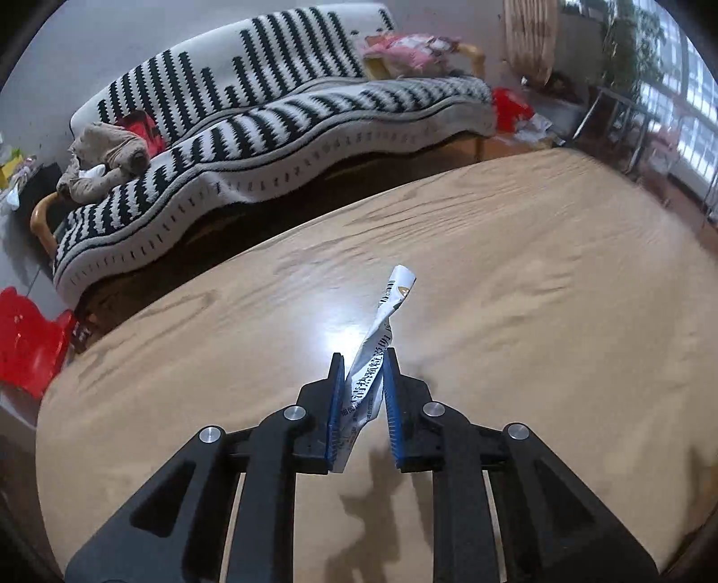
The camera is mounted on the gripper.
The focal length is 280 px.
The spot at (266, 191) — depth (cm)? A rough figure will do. Roughly 63 centimetres from the viewpoint.
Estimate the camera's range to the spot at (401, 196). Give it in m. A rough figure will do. Estimated at 0.32 metres.
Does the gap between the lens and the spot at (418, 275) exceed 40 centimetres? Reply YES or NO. NO
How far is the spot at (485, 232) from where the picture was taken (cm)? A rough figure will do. About 26 centimetres.
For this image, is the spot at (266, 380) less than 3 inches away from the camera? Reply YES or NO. NO
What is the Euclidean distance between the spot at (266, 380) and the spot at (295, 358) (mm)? My estimate is 28 millimetres.
